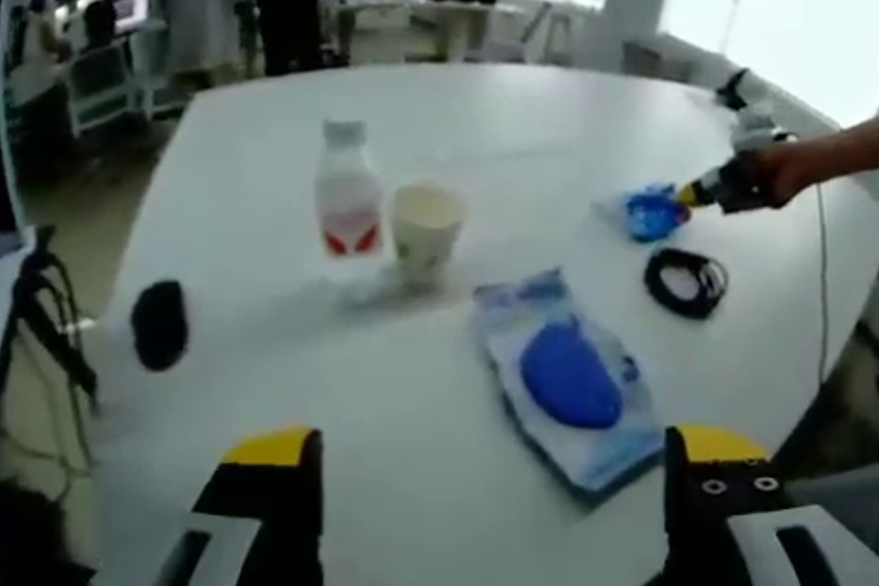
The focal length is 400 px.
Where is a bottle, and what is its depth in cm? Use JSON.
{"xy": [346, 178], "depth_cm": 27.9}
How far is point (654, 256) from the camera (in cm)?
47.4
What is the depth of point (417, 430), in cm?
27.8
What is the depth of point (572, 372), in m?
0.328
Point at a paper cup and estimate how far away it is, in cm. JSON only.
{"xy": [426, 213], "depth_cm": 35.0}
